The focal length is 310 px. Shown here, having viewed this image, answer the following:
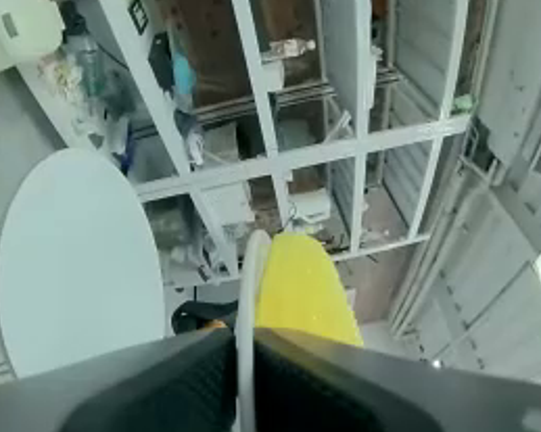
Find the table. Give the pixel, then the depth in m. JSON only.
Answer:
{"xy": [78, 276], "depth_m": 0.465}

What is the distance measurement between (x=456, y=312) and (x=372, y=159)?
2410mm

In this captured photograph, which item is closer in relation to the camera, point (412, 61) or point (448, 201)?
point (412, 61)

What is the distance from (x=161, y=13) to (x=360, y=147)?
1.200 metres

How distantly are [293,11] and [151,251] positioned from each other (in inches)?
55.87

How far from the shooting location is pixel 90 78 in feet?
3.835

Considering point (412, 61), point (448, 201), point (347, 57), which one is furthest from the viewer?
point (448, 201)

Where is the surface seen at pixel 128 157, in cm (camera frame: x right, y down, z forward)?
(-72.8, -29.1, 149.6)

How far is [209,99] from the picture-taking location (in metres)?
1.763

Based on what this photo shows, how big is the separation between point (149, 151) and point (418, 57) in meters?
1.651

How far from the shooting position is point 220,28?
4.771ft

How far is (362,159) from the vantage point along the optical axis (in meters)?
1.481

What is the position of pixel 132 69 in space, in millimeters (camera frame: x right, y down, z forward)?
(-483, -512, 967)

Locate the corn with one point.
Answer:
[299,297]

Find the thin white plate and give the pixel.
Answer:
[249,347]

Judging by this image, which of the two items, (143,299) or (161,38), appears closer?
(143,299)

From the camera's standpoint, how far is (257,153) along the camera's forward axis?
1.997m

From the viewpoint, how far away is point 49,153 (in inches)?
46.51

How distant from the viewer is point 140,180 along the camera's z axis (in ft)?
5.721

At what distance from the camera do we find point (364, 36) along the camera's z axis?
3.284ft
